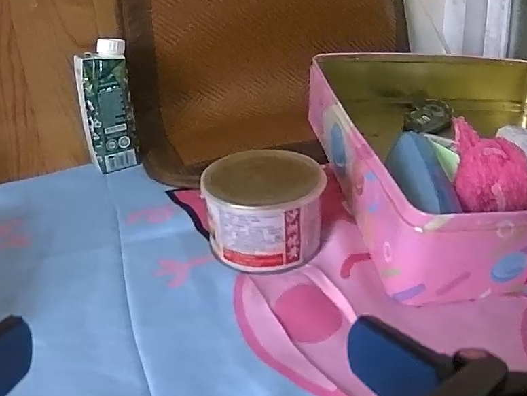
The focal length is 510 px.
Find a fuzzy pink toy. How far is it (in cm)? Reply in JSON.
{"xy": [492, 179], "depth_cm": 29.7}
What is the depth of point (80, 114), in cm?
54.3
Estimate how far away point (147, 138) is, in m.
0.542
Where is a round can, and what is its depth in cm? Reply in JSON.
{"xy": [261, 198], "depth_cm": 31.9}
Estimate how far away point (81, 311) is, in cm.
31.7
